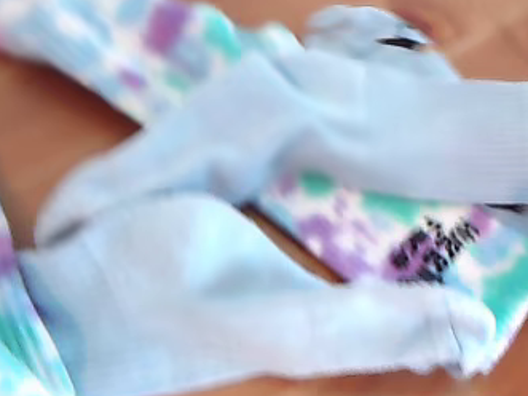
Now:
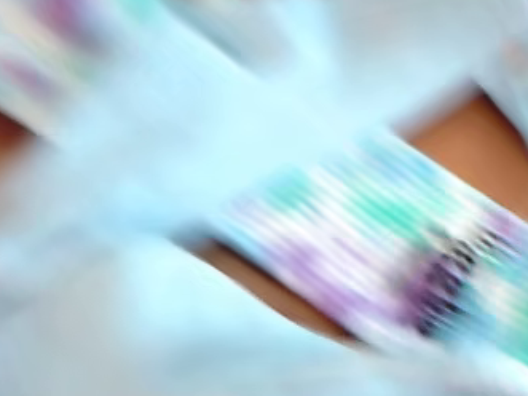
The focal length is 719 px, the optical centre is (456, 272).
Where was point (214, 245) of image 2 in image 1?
[254, 209]
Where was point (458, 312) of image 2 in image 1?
[437, 279]
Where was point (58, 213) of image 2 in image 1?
[146, 166]
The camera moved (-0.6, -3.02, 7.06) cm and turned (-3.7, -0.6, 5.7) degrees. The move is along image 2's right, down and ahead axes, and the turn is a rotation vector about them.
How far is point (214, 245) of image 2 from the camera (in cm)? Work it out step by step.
In image 1: (254, 209)
Lens distortion: small
With the camera's turn undone = (254, 209) rotated by (3.7, 0.6, -5.7) degrees = (253, 182)
Parallax in y = 182 - 245 = -63 px
Pixels from centre = 182 - 272 = -90 px
Depth = (focal length · move down - pixels from centre · move ahead) / parallax = (719 · (-3.02) - (-90) · 7.06) / (-63) = (-2171.38 - (-635.4)) / (-63) = -1535.98 / (-63) = 24.4 cm
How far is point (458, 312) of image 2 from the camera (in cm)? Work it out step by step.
In image 1: (437, 279)
Lens distortion: small
With the camera's turn undone = (437, 279) rotated by (3.7, 0.6, -5.7) degrees = (443, 234)
Parallax in y = 234 - 312 = -78 px
Pixels from centre = 234 - 272 = -38 px
Depth = (focal length · move down - pixels from centre · move ahead) / parallax = (719 · (-3.02) - (-38) · 7.06) / (-78) = (-2171.38 - (-268.28)) / (-78) = -1903.1 / (-78) = 24.4 cm
